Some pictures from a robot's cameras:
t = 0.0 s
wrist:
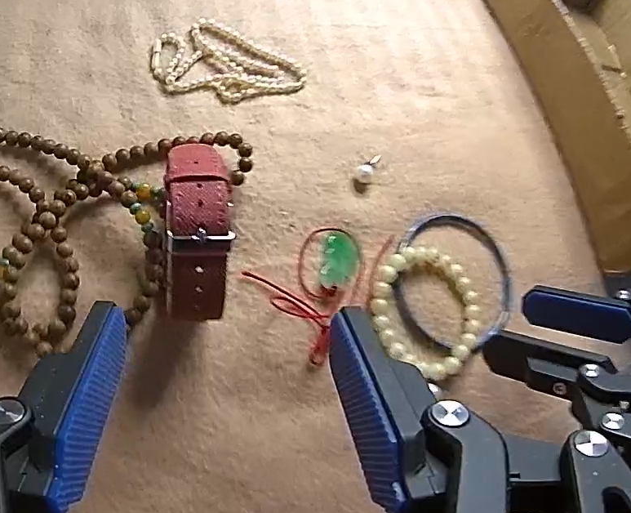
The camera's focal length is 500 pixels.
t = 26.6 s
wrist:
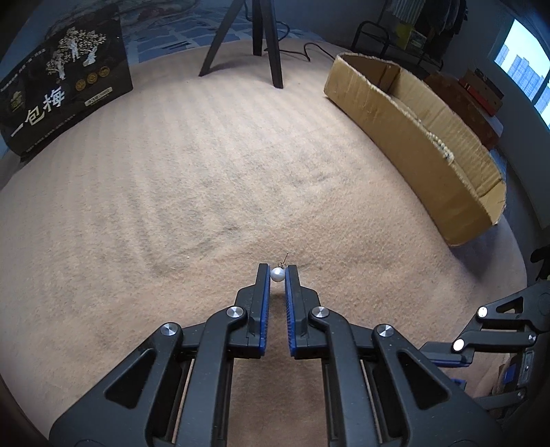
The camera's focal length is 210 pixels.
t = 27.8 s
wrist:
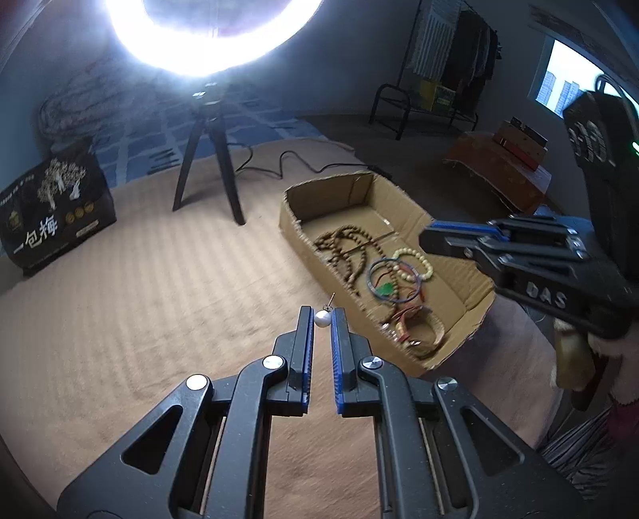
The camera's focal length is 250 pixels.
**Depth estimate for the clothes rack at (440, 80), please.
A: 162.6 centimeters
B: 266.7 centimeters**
A: 162.6 centimeters

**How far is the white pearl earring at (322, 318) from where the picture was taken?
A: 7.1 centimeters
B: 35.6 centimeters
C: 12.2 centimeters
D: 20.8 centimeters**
C: 12.2 centimeters

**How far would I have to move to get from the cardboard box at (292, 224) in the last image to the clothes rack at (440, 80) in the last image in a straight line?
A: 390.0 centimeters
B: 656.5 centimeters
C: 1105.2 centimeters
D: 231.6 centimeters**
D: 231.6 centimeters

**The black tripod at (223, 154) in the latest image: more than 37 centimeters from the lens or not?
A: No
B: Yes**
A: No

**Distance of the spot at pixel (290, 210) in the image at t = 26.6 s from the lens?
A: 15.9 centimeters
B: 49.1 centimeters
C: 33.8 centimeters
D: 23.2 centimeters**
A: 15.9 centimeters

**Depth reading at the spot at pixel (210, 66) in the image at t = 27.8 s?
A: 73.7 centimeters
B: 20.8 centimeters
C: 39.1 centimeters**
B: 20.8 centimeters

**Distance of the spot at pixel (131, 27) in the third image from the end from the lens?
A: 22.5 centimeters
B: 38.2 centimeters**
A: 22.5 centimeters

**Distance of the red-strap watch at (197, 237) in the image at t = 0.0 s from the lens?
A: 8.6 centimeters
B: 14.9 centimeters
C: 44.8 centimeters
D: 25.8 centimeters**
B: 14.9 centimeters

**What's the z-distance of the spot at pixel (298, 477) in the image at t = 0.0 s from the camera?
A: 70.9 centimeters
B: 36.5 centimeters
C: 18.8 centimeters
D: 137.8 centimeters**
C: 18.8 centimeters

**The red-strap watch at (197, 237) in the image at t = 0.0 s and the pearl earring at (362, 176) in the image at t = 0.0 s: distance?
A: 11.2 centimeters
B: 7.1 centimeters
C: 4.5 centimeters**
A: 11.2 centimeters

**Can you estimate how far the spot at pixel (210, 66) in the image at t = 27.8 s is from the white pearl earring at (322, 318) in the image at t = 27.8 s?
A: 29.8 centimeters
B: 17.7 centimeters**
A: 29.8 centimeters

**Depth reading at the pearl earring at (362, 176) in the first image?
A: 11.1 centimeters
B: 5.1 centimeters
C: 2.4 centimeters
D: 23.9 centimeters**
D: 23.9 centimeters

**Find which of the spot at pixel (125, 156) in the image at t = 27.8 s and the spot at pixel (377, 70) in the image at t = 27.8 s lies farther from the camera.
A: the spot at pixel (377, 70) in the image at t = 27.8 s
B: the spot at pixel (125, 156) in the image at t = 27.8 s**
A: the spot at pixel (377, 70) in the image at t = 27.8 s

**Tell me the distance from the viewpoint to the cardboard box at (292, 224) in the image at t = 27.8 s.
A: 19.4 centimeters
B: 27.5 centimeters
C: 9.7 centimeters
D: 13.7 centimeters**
B: 27.5 centimeters

